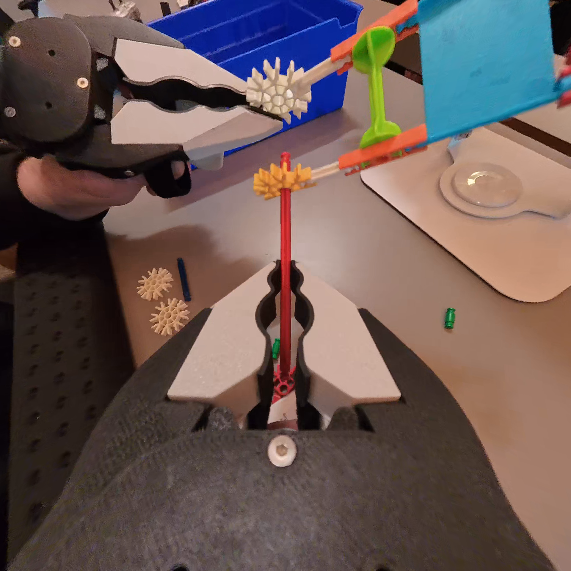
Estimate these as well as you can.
**What is the distance between the camera and pixel x=98, y=136? Spell it out.**
One hundred forty millimetres.

**Pixel x=81, y=85 — depth? Spell it out.**
One hundred thirty-six millimetres.

**Depth-wise, which is further back, pixel x=117, y=23 or pixel x=351, y=396?**
Pixel x=117, y=23.

**Depth of pixel x=391, y=51 from the viewer? Spell it out.**
One hundred four millimetres.

